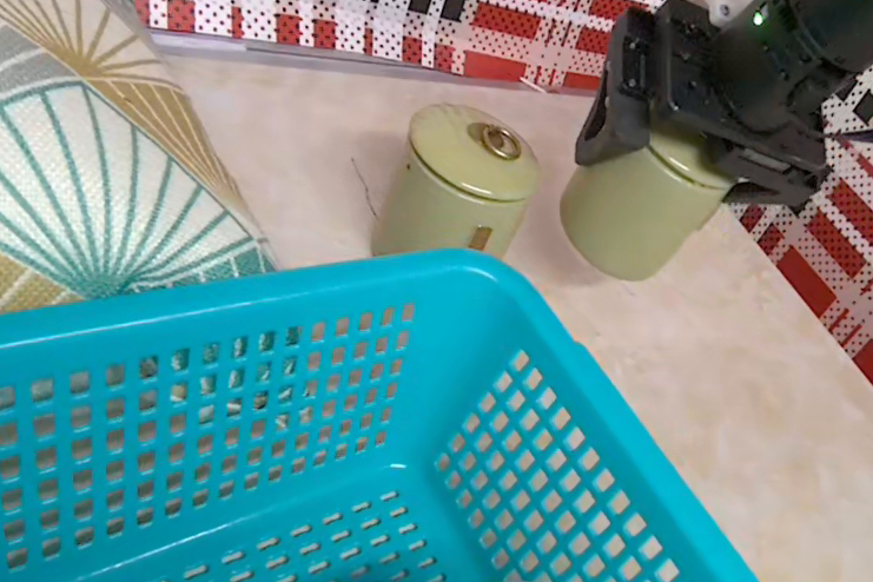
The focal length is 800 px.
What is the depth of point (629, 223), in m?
0.46
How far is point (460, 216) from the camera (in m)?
0.44
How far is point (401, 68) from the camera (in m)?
0.68
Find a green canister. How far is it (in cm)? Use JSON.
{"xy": [464, 185], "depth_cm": 43.1}
